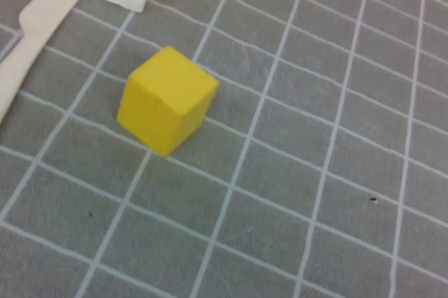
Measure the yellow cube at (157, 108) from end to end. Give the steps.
True size ~ 5.0 cm
Endpoints: (136, 138), (193, 62)
Apparent size = sqrt((193 - 136)**2 + (138 - 62)**2) = 95 px
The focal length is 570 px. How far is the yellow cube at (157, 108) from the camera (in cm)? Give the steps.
Distance from the camera = focal length * true size / apparent size = 570 * 5.0 / 95 = 30.0 cm
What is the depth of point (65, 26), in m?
0.344
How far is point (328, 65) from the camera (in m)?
0.389
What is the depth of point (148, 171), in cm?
30.3
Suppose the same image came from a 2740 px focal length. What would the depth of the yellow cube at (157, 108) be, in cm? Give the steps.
Distance from the camera = focal length * true size / apparent size = 2740 * 5.0 / 95 = 144.2 cm
